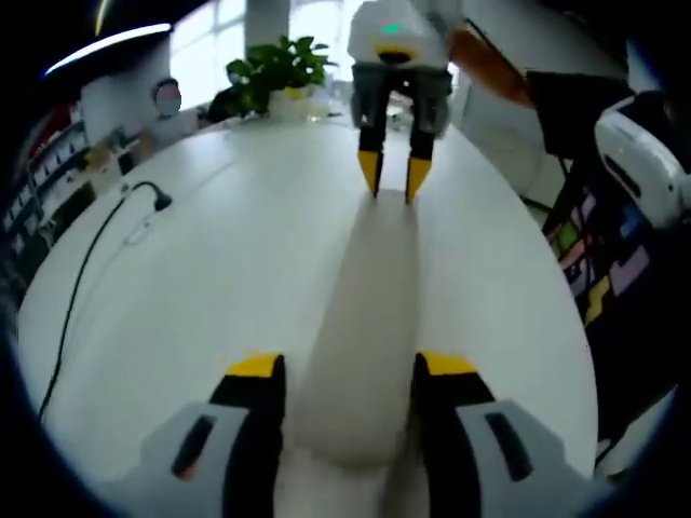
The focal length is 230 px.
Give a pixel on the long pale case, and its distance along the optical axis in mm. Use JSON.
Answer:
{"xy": [362, 335], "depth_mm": 124}

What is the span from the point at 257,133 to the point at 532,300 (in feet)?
2.528

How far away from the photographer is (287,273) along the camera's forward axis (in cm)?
18.5

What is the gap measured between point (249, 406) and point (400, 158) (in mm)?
442

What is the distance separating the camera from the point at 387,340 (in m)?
0.121

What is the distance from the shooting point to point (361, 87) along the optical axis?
0.158 meters

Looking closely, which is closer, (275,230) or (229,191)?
(275,230)

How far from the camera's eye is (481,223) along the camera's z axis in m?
0.251

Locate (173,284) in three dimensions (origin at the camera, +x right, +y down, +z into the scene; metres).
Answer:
(-0.172, 0.027, 0.167)

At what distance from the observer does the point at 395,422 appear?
9.9cm

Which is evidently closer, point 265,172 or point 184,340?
point 184,340

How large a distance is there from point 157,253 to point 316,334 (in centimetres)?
22.3

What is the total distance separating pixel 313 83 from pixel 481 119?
1824 millimetres

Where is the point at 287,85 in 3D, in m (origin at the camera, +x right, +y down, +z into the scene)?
(-0.236, -0.631, 0.634)

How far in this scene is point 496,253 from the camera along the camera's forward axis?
0.698 feet

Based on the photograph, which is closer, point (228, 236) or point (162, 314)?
point (162, 314)

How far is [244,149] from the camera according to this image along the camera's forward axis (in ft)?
1.499

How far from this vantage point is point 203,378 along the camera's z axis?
0.112 meters
